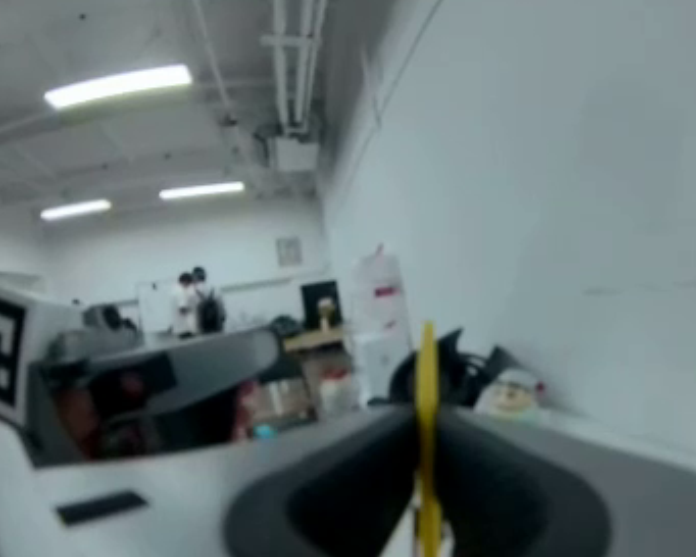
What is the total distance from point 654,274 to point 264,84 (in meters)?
3.839

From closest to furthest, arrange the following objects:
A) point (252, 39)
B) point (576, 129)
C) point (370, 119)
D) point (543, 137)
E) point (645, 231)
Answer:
point (645, 231)
point (576, 129)
point (543, 137)
point (370, 119)
point (252, 39)

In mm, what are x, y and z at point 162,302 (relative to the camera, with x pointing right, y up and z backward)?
(-3366, -463, -5410)

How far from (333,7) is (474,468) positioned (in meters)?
3.331

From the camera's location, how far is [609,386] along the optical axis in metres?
0.476

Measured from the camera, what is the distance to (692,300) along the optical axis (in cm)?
28.8

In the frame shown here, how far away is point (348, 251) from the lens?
3.631 metres

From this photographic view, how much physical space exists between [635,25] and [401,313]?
1.639 meters

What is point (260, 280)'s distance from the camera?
5.812m

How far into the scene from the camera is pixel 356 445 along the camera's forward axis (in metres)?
0.081

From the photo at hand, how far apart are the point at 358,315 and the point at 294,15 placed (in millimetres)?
2545

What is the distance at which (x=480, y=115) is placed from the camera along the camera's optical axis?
0.777 meters

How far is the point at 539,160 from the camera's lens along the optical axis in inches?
23.10

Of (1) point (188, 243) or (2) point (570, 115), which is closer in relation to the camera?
(2) point (570, 115)

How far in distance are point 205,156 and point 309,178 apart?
1.869 metres

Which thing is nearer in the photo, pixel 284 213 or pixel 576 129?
pixel 576 129

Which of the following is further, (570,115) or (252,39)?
(252,39)

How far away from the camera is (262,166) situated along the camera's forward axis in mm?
4679

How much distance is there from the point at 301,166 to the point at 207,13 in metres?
2.144

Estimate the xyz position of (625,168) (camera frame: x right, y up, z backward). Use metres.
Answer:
(0.479, 0.194, -0.375)

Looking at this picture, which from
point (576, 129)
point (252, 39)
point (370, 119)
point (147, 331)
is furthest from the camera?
point (147, 331)

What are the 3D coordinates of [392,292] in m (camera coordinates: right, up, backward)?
(0.256, -0.084, -1.757)

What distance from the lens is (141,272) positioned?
211.91 inches
